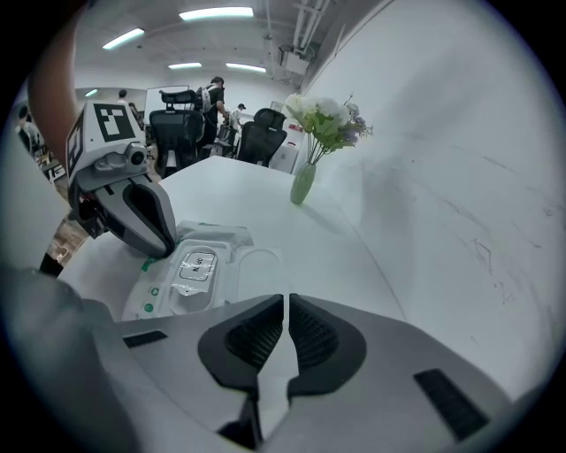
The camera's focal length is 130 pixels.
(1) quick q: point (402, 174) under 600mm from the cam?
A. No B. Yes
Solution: B. Yes
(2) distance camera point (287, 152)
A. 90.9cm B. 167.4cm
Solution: B. 167.4cm
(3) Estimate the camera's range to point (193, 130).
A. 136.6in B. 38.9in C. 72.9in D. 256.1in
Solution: B. 38.9in
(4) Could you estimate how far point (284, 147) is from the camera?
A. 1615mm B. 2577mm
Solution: A. 1615mm
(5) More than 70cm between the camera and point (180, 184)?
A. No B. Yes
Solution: A. No
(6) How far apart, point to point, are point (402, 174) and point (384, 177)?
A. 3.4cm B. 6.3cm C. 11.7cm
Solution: B. 6.3cm
